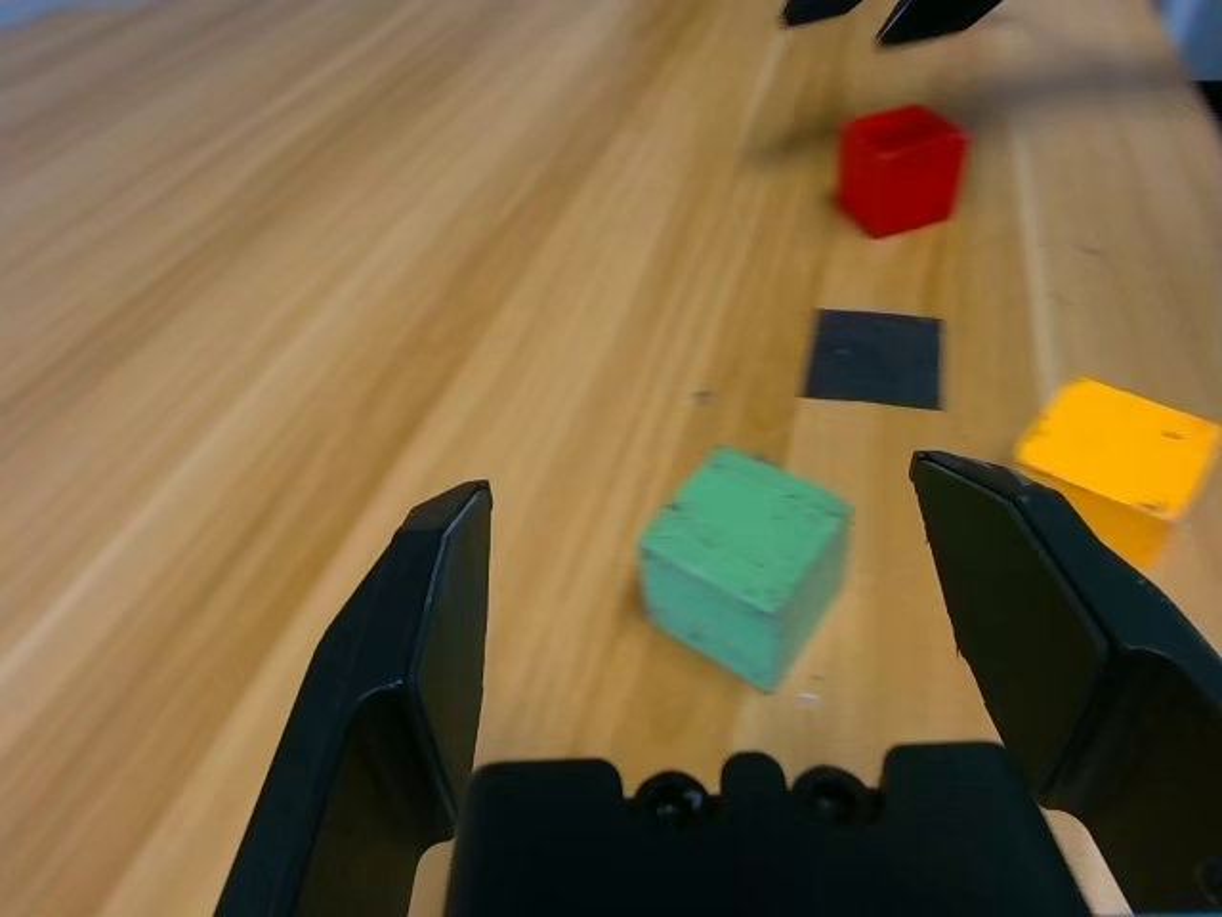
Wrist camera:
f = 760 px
- I'd like to know the width of the green block. (Unit: cm) Round it.
= 5
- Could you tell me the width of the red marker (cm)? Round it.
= Not visible.
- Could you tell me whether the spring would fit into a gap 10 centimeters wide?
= Not in view.
